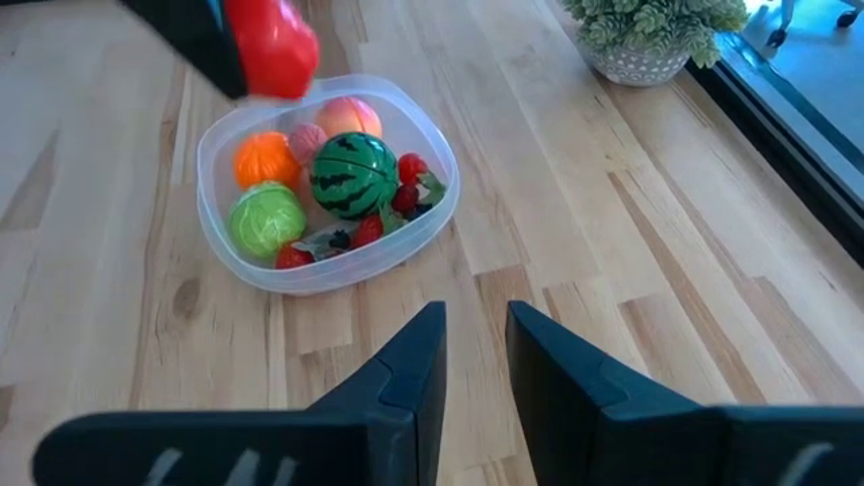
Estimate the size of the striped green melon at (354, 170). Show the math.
True span ≈ 5.7 cm
Endpoints: (354, 132), (354, 219)
Apparent span = 219 - 132 = 87 px
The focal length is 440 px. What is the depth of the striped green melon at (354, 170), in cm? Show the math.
Depth = focal length · true span / apparent span = 440 · 5.7 / 87 = 28.8 cm
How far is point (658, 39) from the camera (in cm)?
35.1
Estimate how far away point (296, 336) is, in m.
0.287
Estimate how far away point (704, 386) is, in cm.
27.0
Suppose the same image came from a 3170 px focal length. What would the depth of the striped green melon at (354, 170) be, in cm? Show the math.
Depth = focal length · true span / apparent span = 3170 · 5.7 / 87 = 207.7 cm
